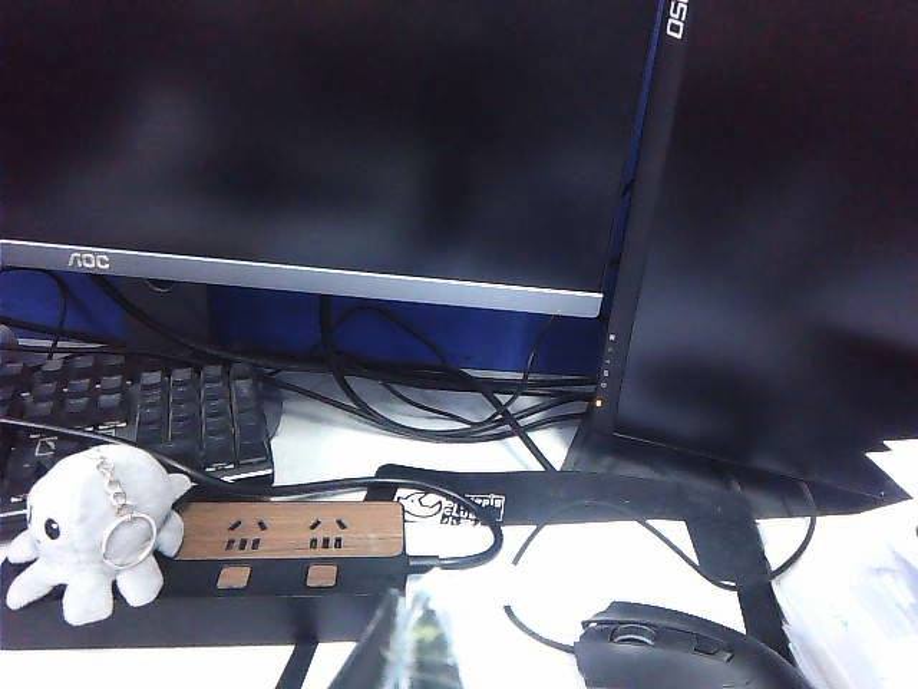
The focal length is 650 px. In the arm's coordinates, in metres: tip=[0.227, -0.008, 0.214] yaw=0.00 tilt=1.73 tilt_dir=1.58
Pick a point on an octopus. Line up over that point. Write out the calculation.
Octopus: at (91, 551)
Spot straight below the gripper: below the picture
Offset right in the picture: about -0.148 m
Offset up in the picture: about 0.152 m
Picture right, in the arm's axes = (cos(yaw), sin(yaw)) = (cos(0.00), sin(0.00)) = (1.000, 0.000)
Picture up, in the arm's axes = (-sin(yaw), cos(yaw)) = (0.000, 1.000)
Move = offset right * picture right + offset up * picture up = -0.148 * (1.000, 0.000) + 0.152 * (0.000, 1.000) = (-0.148, 0.152) m
Target = tip + move = (0.227, -0.008) + (-0.148, 0.152) = (0.079, 0.144) m
Length of the move = sqrt((-0.148)^2 + 0.152^2) = 0.212 m
Lined up before moving (within 0.02 m)? 0.212 >= 0.02, so no
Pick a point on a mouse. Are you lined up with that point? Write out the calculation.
Mouse: at (674, 648)
Spot straight below the gripper: below the picture
Offset right in the picture: about 0.115 m
Offset up in the picture: about 0.156 m
Picture right, in the arm's axes = (cos(yaw), sin(yaw)) = (cos(0.00), sin(0.00)) = (1.000, 0.000)
Picture up, in the arm's axes = (-sin(yaw), cos(yaw)) = (0.000, 1.000)
Move = offset right * picture right + offset up * picture up = 0.115 * (1.000, 0.000) + 0.156 * (0.000, 1.000) = (0.115, 0.156) m
Target = tip + move = (0.227, -0.008) + (0.115, 0.156) = (0.342, 0.148) m
Length of the move = sqrt(0.115^2 + 0.156^2) = 0.194 m
Lined up (within 0.02 m)? 0.194 >= 0.02, so no
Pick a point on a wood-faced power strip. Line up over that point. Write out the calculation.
Wood-faced power strip: at (294, 530)
Spot straight below the gripper: below the picture
Offset right in the picture: about -0.076 m
Offset up in the picture: about 0.212 m
Picture right, in the arm's axes = (cos(yaw), sin(yaw)) = (cos(0.00), sin(0.00)) = (1.000, 0.000)
Picture up, in the arm's axes = (-sin(yaw), cos(yaw)) = (0.000, 1.000)
Move = offset right * picture right + offset up * picture up = -0.076 * (1.000, 0.000) + 0.212 * (0.000, 1.000) = (-0.076, 0.212) m
Target = tip + move = (0.227, -0.008) + (-0.076, 0.212) = (0.151, 0.204) m
Length of the move = sqrt((-0.076)^2 + 0.212^2) = 0.225 m
Lined up before moving (within 0.02 m)? 0.225 >= 0.02, so no
